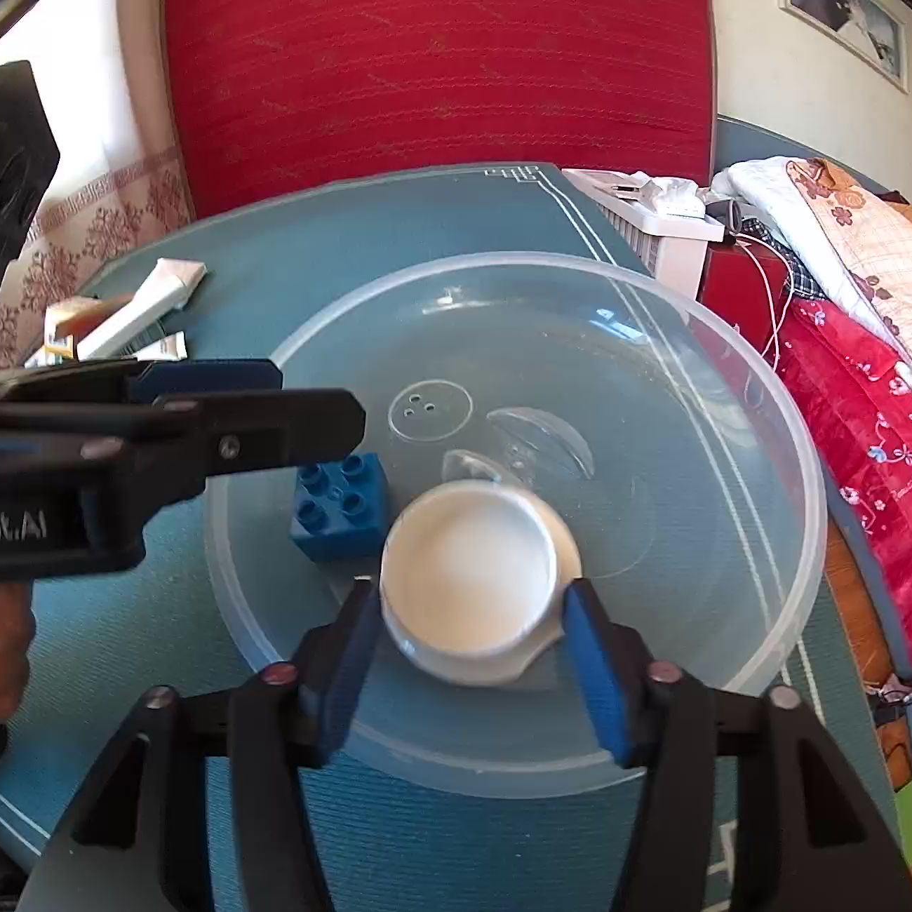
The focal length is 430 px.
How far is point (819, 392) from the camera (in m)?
0.866
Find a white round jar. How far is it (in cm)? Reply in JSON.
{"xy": [475, 569], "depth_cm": 11.6}
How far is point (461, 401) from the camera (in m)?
0.190
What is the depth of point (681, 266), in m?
0.753
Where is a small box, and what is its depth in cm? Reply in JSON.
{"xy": [128, 315], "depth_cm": 23.6}
